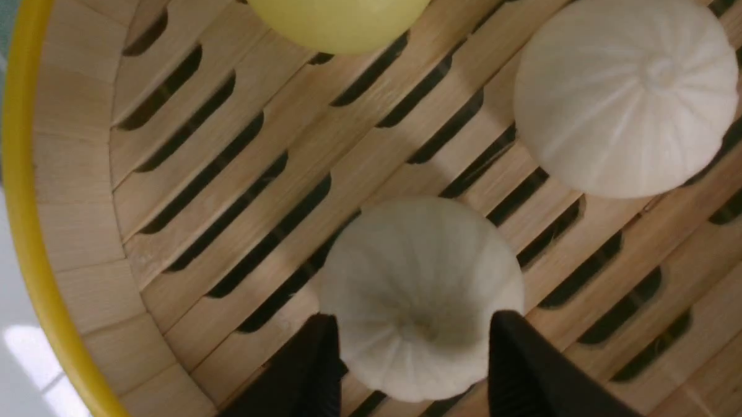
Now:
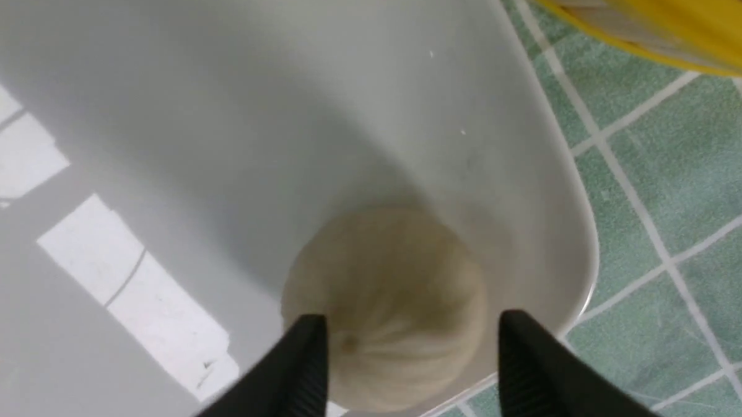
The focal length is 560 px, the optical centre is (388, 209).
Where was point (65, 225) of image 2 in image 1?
out of view
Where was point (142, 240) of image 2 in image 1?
out of view
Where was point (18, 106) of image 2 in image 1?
out of view
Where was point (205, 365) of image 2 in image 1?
out of view
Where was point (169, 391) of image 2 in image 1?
out of view
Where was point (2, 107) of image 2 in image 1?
out of view
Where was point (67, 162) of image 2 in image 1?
out of view
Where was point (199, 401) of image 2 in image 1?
out of view
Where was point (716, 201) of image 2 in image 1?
out of view
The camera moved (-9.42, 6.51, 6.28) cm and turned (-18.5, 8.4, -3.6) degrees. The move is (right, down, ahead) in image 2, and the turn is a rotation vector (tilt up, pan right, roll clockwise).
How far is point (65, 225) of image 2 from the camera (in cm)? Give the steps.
Match in image 1: out of view, so can't triangulate
Depth by eye ~ 15.6 cm
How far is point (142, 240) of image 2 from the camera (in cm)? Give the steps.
Match in image 1: out of view, so can't triangulate
Depth by eye ~ 15.9 cm
